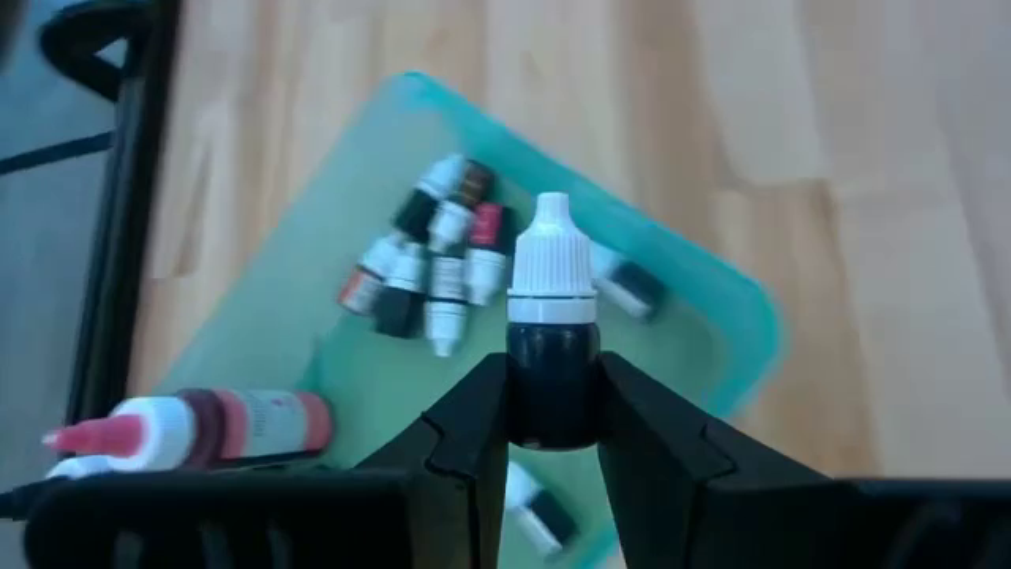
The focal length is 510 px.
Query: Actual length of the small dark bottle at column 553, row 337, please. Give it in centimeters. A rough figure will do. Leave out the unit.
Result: 5
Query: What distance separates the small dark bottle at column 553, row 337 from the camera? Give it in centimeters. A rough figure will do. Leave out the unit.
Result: 9
